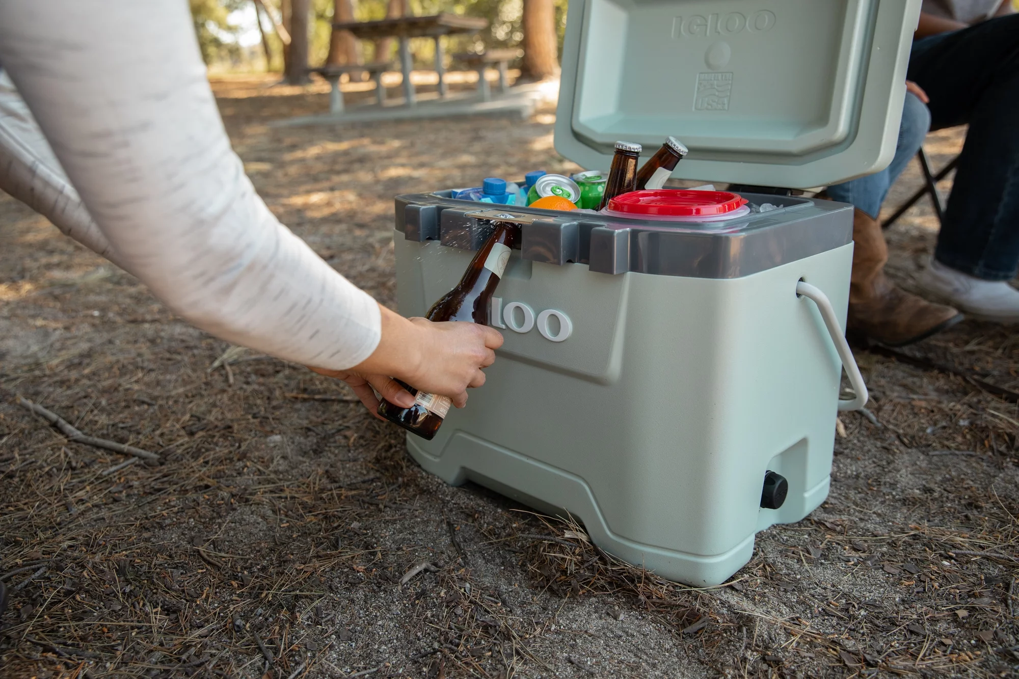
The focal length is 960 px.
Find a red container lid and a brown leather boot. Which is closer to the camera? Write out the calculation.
Red container lid: pixel (676, 203), depth ≈ 94.1 cm
Brown leather boot: pixel (885, 296), depth ≈ 145.2 cm
Comparison: 94.1 < 145.2
Closer to the camera: red container lid
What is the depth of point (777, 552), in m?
1.02
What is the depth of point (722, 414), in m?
0.89
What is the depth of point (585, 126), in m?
1.24
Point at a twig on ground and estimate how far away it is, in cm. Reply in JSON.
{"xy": [84, 437], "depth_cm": 126.3}
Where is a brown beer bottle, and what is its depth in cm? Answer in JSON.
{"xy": [461, 311], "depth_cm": 98.5}
